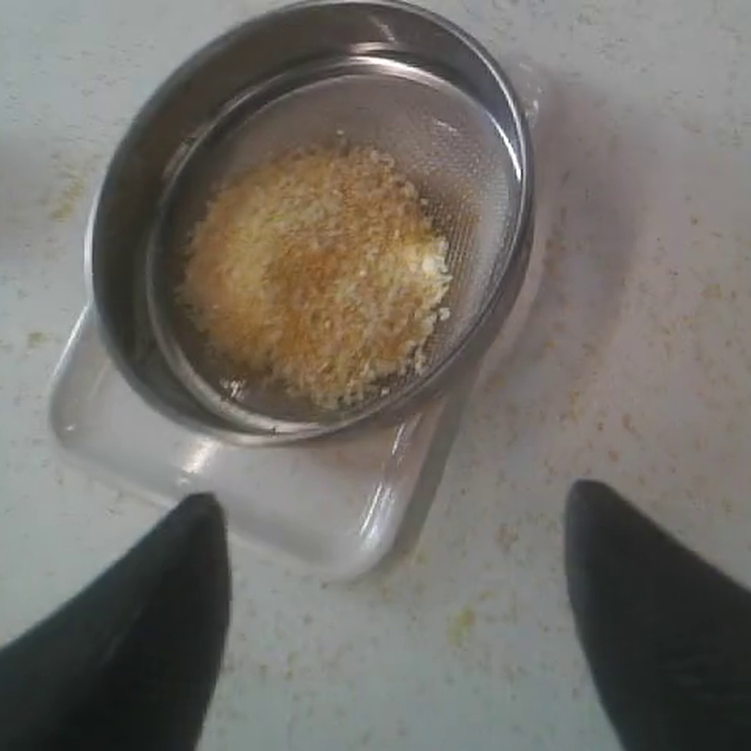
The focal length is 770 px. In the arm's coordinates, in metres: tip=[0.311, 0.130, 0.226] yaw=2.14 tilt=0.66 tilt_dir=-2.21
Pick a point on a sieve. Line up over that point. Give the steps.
Sieve: pixel (133, 205)
Spot straight below the gripper: (507, 552)
Error right in the image ≈ -0.185 m
Error up in the image ≈ 0.168 m
Image right, in the arm's axes = (cos(yaw), sin(yaw)) = (cos(2.14), sin(2.14)) = (-0.539, 0.842)
Image up, in the arm's axes = (-sin(yaw), cos(yaw)) = (-0.842, -0.539)
Move = error right × image right + error up × image up = -0.185 × (-0.539, 0.842) + 0.168 × (-0.842, -0.539) = (-0.042, -0.246) m
Goal = tip + move = (0.311, 0.130) + (-0.042, -0.246) = (0.269, -0.116) m
Length of the move = √((-0.042)² + (-0.246)²) = 0.250 m
Lined up already (within 0.02 m)? 0.250 ≥ 0.02, so no
